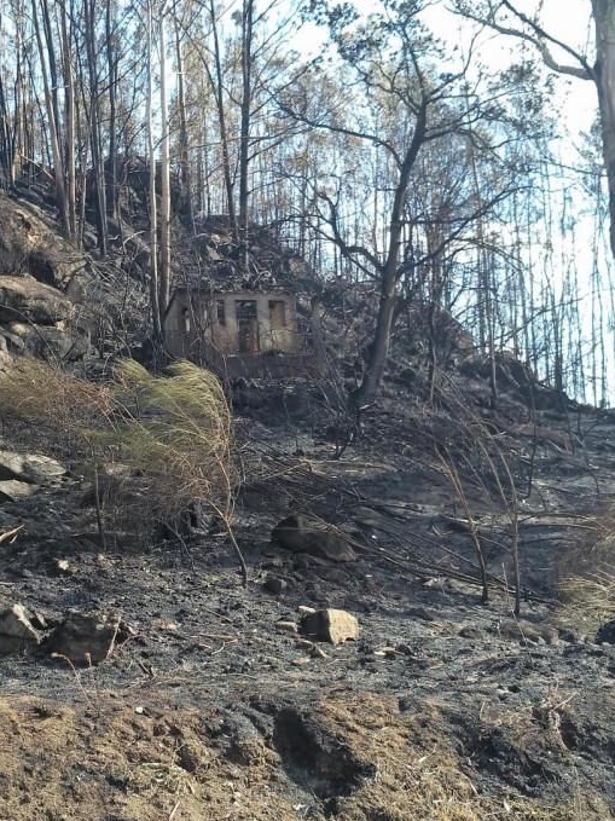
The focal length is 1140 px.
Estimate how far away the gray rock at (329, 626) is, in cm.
788.7
